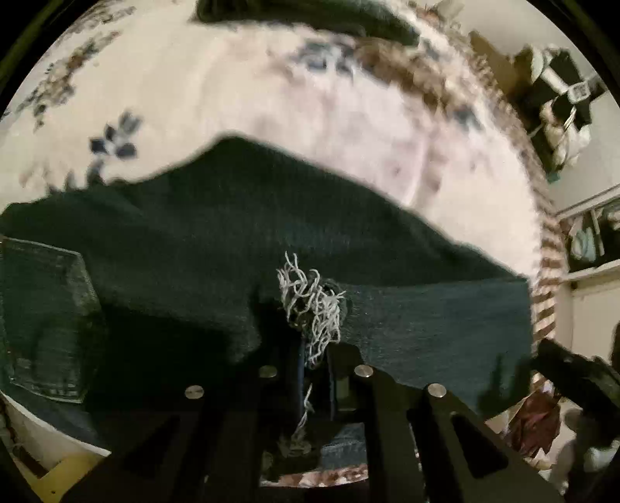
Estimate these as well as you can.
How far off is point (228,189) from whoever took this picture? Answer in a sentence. Measured from the camera, point (228,189) is 13.2 centimetres away.
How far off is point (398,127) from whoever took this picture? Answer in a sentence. Measured from the camera, point (398,127) is 17.3 centimetres away.
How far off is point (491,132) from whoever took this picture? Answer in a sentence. Measured from the camera, point (491,132) is 22.7 centimetres away.
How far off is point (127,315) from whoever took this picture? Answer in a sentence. Measured from the camera, point (127,315) is 11.5 centimetres away.
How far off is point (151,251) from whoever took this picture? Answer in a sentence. Measured from the camera, point (151,251) is 12.2 centimetres away.
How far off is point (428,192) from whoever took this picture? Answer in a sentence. Measured from the camera, point (428,192) is 17.5 centimetres away.
